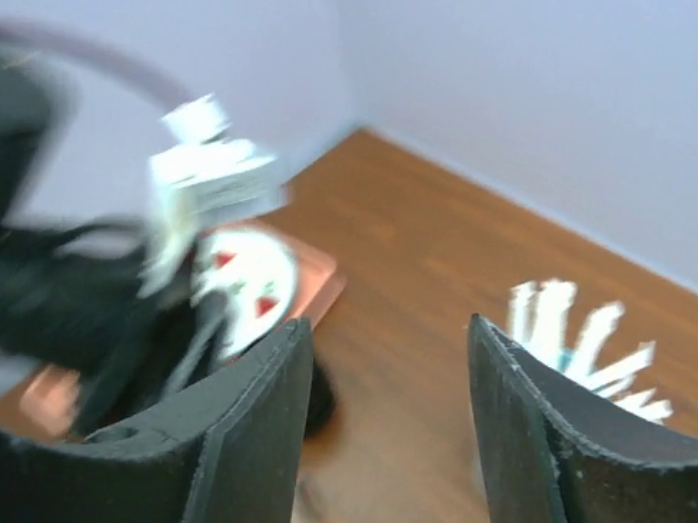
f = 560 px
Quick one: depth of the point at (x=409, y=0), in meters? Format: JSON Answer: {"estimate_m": 0.723}
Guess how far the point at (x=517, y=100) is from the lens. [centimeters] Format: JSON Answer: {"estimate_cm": 69.0}
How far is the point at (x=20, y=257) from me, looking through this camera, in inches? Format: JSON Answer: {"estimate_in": 9.7}
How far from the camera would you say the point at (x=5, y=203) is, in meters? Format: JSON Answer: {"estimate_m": 0.223}
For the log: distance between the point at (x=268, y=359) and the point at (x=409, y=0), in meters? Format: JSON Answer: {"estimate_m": 0.712}
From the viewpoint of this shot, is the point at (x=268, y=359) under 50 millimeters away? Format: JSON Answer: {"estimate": false}
